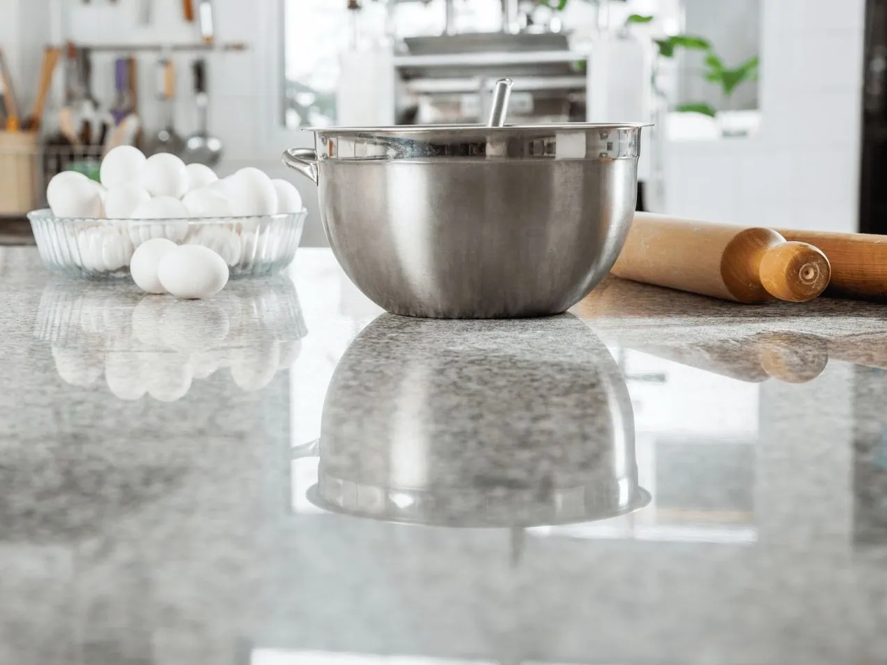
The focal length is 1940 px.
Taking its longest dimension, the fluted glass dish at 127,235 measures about 0.22 m.
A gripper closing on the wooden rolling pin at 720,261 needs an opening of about 0.05 m.
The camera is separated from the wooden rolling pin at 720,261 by 1.49 m.
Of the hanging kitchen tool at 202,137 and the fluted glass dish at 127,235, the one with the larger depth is the hanging kitchen tool.
